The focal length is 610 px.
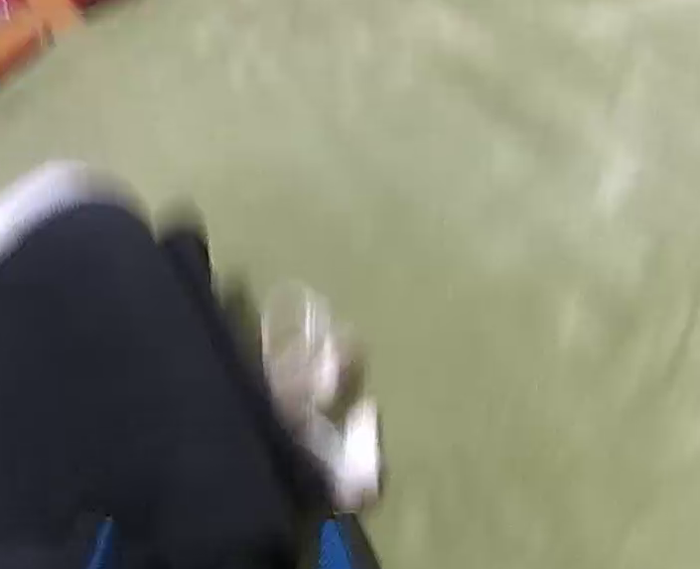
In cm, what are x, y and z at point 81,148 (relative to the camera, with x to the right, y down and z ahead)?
(-25.0, -13.7, 54.0)

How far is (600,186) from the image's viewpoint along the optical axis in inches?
10.65

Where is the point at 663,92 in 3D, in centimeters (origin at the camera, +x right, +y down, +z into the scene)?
(18.2, -11.2, 30.6)

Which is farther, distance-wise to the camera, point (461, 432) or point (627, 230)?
point (627, 230)

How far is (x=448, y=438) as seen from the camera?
0.21 meters

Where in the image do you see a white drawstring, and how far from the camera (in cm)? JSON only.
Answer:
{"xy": [323, 372], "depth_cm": 23.1}

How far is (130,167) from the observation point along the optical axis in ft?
1.51

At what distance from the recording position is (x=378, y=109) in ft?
1.27

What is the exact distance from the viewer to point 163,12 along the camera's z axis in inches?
32.03

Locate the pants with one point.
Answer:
(10, 412)

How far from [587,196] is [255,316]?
16.5 centimetres

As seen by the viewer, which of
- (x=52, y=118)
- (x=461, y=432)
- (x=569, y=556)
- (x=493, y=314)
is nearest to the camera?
(x=569, y=556)

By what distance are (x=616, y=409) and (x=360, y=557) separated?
0.13 meters

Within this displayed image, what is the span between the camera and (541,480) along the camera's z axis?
7.23 inches

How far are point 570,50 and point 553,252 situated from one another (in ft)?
0.63

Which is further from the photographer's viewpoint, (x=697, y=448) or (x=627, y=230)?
(x=627, y=230)

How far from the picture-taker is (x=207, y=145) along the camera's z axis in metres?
0.44

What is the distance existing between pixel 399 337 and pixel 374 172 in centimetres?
12.3

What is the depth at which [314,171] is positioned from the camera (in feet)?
1.18
